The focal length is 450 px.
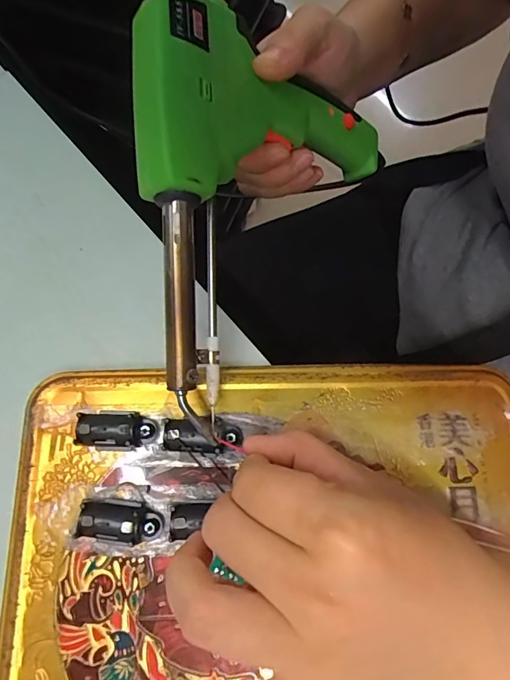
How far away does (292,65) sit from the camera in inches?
7.97

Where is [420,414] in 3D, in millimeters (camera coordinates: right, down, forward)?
(79, 35, 213)

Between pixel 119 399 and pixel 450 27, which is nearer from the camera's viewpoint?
pixel 119 399

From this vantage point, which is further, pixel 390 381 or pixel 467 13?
pixel 467 13

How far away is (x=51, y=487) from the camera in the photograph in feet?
0.675

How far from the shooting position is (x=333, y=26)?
0.216 meters

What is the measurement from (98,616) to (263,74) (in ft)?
0.814

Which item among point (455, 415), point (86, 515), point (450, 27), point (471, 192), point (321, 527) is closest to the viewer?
point (321, 527)

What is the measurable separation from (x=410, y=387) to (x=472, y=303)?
5.90 inches

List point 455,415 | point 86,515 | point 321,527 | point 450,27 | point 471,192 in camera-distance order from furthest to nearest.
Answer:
point 471,192 → point 450,27 → point 455,415 → point 86,515 → point 321,527

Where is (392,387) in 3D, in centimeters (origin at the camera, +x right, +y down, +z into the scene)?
(6.7, 2.3, 21.7)

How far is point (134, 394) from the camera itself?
216mm

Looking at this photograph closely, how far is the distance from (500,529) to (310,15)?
0.832 feet

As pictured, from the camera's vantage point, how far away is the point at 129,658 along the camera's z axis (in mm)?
186

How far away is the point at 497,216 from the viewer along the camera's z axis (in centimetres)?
32.2

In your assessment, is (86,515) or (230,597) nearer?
(230,597)

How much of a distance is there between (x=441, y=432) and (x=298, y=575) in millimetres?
114

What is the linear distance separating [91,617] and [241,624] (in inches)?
3.96

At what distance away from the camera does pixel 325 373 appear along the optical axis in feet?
0.716

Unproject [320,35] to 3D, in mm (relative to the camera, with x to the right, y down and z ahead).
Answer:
(31, -145, 212)

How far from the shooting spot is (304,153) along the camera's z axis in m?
0.232

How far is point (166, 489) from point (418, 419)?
0.122 metres

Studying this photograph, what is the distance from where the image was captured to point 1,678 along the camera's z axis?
18.4cm
